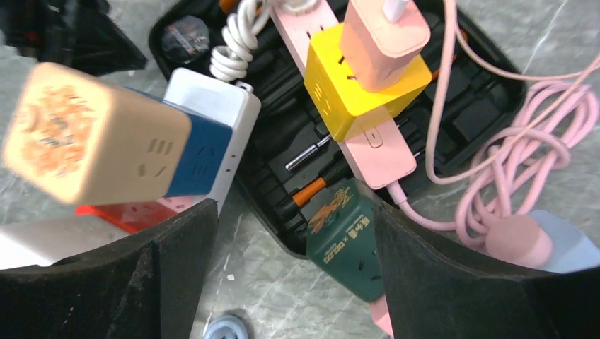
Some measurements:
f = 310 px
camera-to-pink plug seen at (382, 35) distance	14.5 cm
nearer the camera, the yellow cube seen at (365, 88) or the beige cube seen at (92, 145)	The beige cube
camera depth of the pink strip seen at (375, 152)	23.9 cm
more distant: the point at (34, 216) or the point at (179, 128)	The point at (34, 216)
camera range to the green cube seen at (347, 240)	19.1 cm
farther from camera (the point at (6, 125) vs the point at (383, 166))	The point at (6, 125)
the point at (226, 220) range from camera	30.7 cm
